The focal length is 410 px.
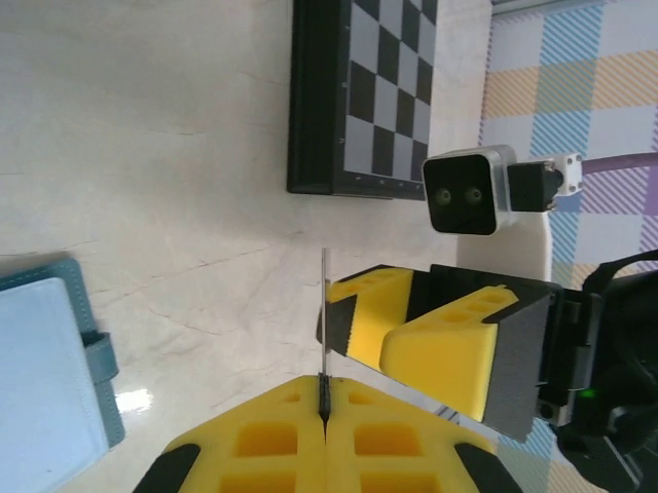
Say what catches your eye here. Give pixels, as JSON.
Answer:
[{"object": "card", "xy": [324, 308]}]

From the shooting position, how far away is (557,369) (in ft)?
0.57

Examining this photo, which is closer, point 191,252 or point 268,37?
point 191,252

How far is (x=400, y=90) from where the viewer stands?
1.189 ft

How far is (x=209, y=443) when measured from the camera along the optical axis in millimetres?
62

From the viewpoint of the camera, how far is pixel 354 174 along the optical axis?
311 mm

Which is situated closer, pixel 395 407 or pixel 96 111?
pixel 395 407

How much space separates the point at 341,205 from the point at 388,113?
0.09 m

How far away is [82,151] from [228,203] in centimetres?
9.3

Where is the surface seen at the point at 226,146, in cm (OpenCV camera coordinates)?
(-6.2, -6.6, 26.0)

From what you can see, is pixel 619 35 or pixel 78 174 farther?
pixel 619 35

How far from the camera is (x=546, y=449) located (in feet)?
2.33

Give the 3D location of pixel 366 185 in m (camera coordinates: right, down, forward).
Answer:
(0.035, -0.051, 0.328)

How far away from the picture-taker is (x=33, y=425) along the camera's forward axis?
174mm

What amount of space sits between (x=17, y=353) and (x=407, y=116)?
342mm

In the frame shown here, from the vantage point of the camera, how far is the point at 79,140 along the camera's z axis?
0.19 meters

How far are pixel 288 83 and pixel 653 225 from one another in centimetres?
63.9

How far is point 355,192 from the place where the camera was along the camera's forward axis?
0.32 metres
